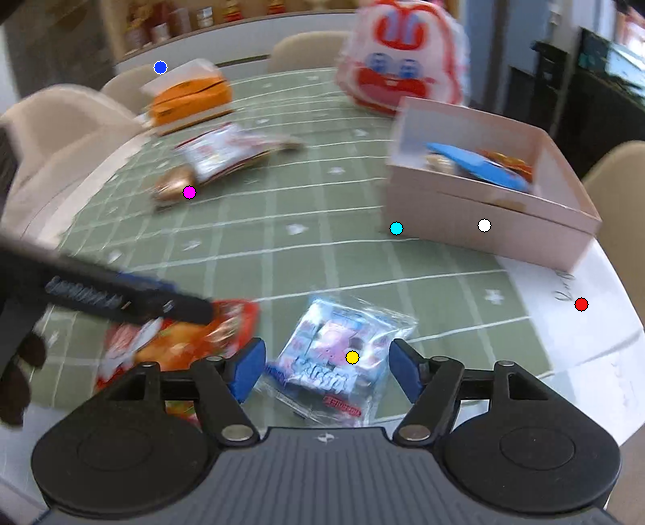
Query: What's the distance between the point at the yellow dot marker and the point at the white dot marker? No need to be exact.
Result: approximately 153 millimeters
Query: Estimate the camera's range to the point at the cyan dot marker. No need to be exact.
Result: approximately 254 millimeters
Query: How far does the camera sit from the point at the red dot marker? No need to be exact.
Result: approximately 195 millimeters
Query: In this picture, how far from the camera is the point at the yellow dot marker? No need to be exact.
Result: approximately 171 millimeters
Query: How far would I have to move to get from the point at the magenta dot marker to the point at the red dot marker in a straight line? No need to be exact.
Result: approximately 415 millimeters
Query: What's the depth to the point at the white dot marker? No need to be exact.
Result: approximately 221 millimeters
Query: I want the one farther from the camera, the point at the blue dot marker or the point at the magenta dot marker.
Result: the point at the blue dot marker
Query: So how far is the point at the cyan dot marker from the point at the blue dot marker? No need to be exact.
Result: approximately 1472 millimeters
